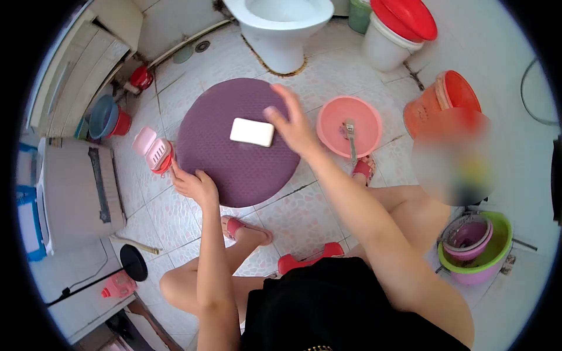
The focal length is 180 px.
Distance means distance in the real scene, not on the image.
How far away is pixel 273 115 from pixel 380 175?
0.656m

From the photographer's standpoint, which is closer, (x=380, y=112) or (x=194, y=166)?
(x=194, y=166)

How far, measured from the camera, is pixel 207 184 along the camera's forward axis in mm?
369

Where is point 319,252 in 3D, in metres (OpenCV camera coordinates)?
(0.134, 0.326, 0.760)

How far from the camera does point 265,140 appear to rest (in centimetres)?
40.7

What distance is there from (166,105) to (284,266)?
3.418ft

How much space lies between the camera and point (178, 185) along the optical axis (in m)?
0.371

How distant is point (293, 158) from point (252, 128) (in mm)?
122

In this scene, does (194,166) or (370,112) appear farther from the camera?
(370,112)

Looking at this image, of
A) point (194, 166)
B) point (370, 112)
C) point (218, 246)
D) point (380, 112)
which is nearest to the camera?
point (218, 246)

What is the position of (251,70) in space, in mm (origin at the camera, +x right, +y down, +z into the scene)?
(-196, -563, 781)

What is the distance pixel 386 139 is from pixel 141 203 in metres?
1.336

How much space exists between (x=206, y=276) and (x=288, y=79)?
853 millimetres

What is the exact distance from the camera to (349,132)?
0.727 m

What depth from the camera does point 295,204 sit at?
776mm

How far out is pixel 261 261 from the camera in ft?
2.493

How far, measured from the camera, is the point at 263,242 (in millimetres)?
708

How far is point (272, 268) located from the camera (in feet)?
2.470

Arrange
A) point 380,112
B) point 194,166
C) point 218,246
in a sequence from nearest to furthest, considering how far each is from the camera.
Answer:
point 218,246
point 194,166
point 380,112

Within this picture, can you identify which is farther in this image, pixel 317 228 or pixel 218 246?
pixel 317 228

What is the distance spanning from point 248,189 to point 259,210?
377mm

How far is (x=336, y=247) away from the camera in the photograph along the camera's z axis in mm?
734

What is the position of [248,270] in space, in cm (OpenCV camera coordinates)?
(-19.3, 41.9, 75.0)
